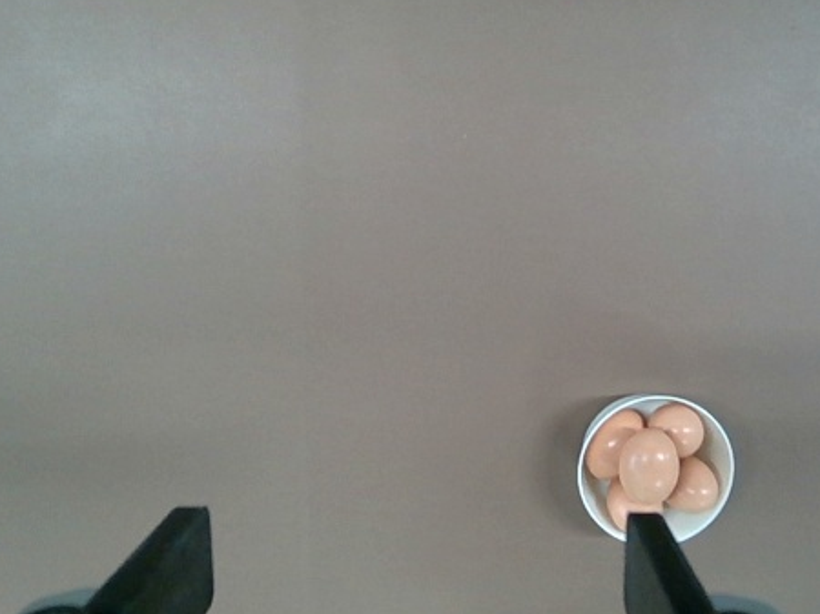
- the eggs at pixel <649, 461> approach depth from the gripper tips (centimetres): 33.5
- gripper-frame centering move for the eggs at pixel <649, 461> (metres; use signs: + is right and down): (+0.144, +0.119)
